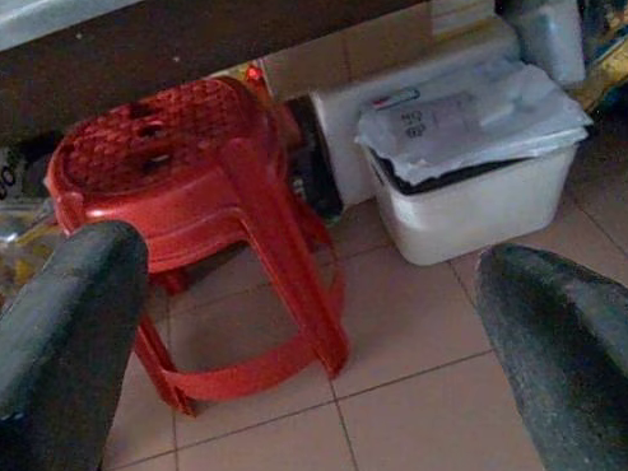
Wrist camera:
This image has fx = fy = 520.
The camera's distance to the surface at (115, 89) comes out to 37 cm.
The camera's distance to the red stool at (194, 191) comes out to 59 cm.
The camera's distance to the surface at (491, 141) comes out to 82 cm.
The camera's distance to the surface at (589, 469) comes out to 7 cm.
